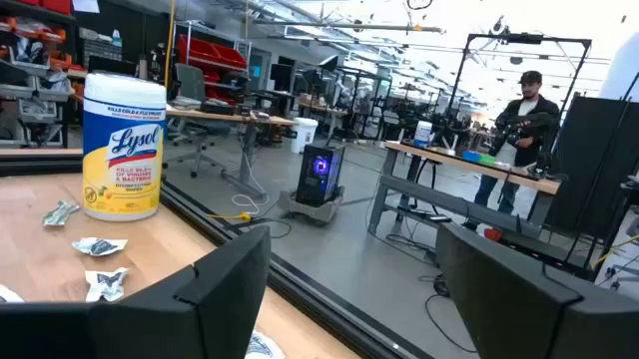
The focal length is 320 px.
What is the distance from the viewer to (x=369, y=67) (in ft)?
18.032

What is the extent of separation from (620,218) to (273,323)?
2405 millimetres

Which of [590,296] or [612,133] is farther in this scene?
[612,133]

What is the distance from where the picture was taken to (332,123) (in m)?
5.299

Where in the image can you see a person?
(526, 112)

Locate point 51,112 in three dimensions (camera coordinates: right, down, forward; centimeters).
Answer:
(-167.6, -43.3, 200.5)

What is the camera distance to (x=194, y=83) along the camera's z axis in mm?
3318

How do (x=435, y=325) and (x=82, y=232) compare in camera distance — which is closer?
(x=82, y=232)

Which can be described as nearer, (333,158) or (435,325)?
(435,325)

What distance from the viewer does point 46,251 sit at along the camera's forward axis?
1.238ft

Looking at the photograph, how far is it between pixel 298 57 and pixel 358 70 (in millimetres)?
1101

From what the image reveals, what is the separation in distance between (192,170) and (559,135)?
135.64 inches

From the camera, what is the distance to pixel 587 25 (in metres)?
4.037

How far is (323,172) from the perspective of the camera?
2854mm

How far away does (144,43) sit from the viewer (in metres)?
4.534

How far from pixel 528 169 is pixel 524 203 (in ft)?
0.893

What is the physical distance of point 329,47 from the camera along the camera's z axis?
5.551 meters

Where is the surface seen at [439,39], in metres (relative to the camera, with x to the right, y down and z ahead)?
(1.861, -2.218, 5.041)
